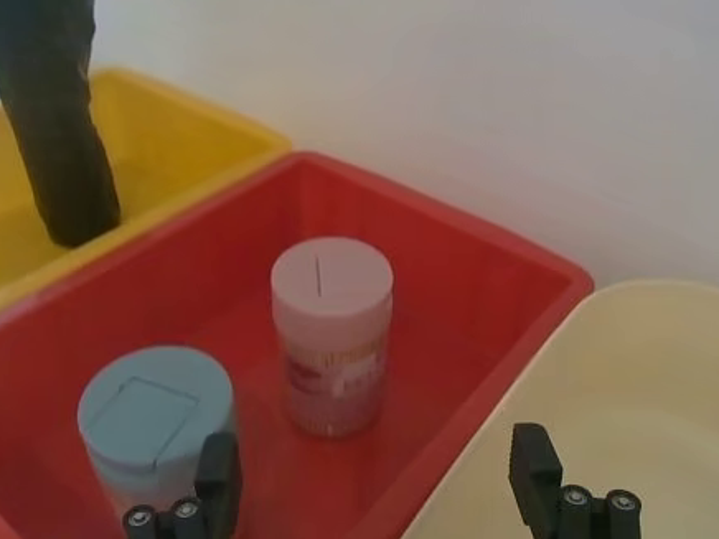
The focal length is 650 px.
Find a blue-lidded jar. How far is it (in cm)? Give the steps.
Pixel: (155, 409)
Edges: (89, 453), (235, 395)
Apparent span = sqrt((235 - 89)^2 + (453 - 395)^2) = 157 px
Real span ≈ 4.8 cm
Distance = focal length * real span / apparent span = 650 * 4.8 / 157 = 19.9 cm
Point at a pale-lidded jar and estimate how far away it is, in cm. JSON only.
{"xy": [332, 327], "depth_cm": 25.3}
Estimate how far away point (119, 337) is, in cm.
31.0
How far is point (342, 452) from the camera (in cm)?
29.9
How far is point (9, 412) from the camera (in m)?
0.277
